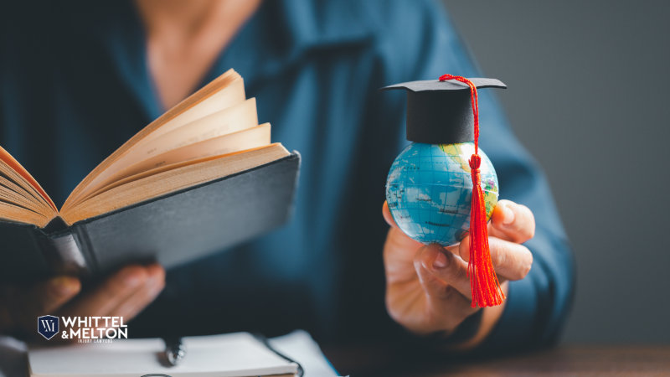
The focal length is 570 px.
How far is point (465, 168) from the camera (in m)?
0.288
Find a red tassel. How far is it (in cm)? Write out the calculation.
Location: (478, 224)
Edge pixels: (465, 78), (487, 306)
Size in the image = sqrt((487 - 465)^2 + (306 - 78)^2) = 229 px
Actual size: about 11.5 cm
Distance from the camera = focal length * actual size / size in the image = 570 * 11.5 / 229 = 28.6 cm
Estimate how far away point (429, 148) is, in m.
0.296
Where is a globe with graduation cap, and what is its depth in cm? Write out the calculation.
Location: (439, 162)
Edge pixels: (430, 243), (444, 82)
Size in the image = sqrt((444 - 430)^2 + (243 - 82)^2) = 162 px
Actual size: about 8.3 cm
Distance from the camera = focal length * actual size / size in the image = 570 * 8.3 / 162 = 29.2 cm
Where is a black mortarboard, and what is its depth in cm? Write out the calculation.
Location: (441, 110)
Edge pixels: (408, 115), (505, 86)
Size in the image = sqrt((505 - 408)^2 + (115 - 86)^2) = 101 px
Actual size: about 5.3 cm
Distance from the camera = focal length * actual size / size in the image = 570 * 5.3 / 101 = 29.9 cm
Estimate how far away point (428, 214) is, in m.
0.291
